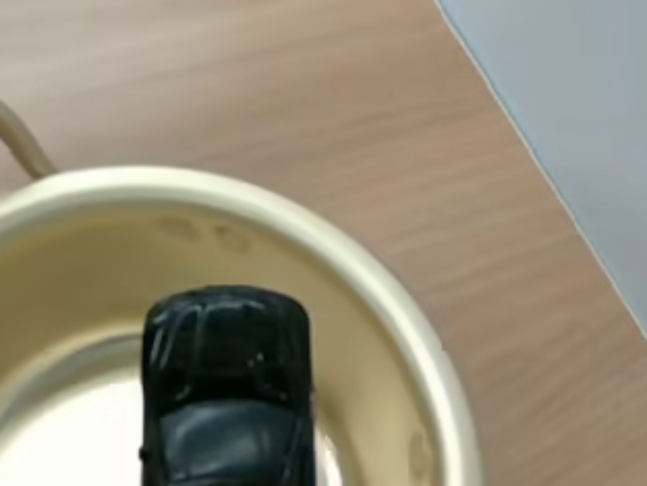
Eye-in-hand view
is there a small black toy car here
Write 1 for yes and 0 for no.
1
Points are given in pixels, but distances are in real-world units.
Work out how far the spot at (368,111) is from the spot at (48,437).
18.3cm.
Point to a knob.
Not in the image.
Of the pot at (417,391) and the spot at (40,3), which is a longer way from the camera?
The spot at (40,3).
